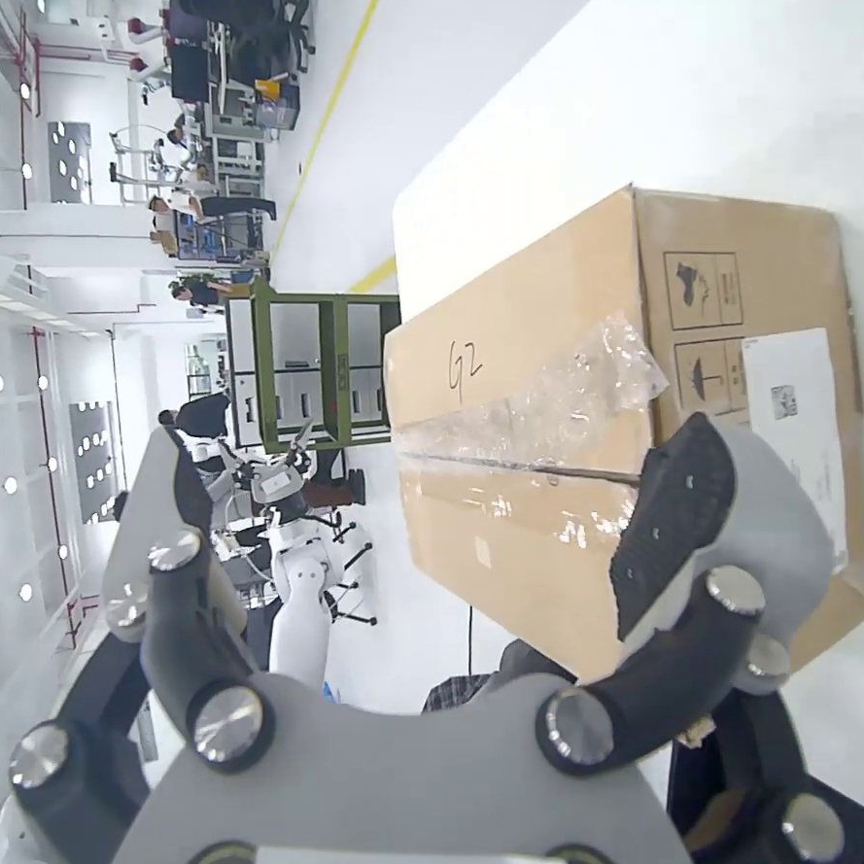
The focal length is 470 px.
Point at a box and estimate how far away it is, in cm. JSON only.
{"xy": [534, 364], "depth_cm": 25.8}
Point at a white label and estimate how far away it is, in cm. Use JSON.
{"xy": [788, 371], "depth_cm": 22.0}
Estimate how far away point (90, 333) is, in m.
5.96
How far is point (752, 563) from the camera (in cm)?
6.6
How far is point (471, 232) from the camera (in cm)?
61.9
